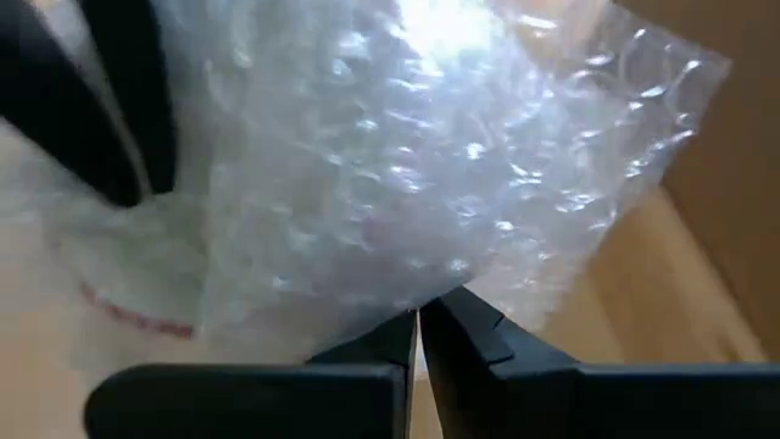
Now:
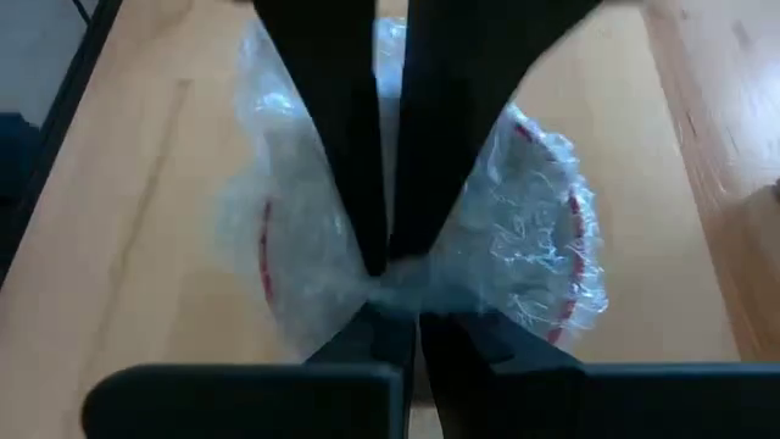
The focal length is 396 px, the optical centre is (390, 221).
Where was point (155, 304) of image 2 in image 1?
out of view
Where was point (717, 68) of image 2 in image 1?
out of view
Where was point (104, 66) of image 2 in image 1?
out of view
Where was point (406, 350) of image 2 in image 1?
on the gripper
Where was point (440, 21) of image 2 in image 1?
moved
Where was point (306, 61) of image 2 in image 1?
moved
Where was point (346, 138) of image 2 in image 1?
moved
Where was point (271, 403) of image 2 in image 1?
on the gripper
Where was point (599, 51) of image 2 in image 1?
out of view
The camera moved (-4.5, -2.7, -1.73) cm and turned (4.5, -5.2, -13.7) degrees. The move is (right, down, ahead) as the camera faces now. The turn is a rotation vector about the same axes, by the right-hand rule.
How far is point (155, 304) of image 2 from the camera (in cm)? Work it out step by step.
Match in image 1: out of view, so can't triangulate
Depth by eye ≈ 17.4 cm
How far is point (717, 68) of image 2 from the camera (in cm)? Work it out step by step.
Match in image 1: out of view, so can't triangulate
Depth by eye ≈ 19.8 cm
